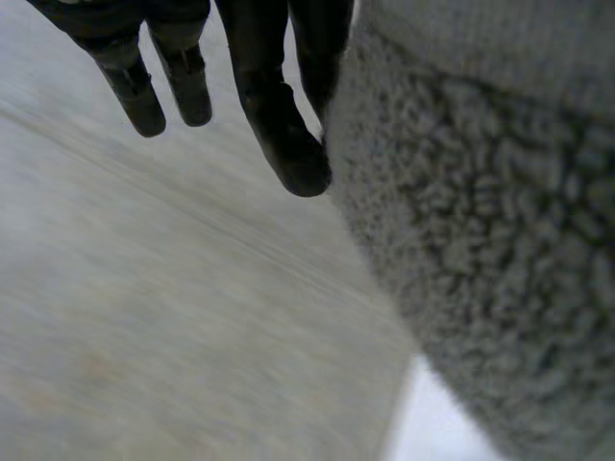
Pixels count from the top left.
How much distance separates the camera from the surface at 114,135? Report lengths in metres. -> 0.594 metres
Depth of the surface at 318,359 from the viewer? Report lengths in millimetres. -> 554 millimetres
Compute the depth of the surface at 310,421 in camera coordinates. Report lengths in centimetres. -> 52.2 centimetres
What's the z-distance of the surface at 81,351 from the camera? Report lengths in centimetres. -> 48.0 centimetres
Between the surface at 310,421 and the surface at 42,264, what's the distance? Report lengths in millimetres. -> 423 millimetres
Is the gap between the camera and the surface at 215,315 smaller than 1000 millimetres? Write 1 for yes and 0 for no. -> 1
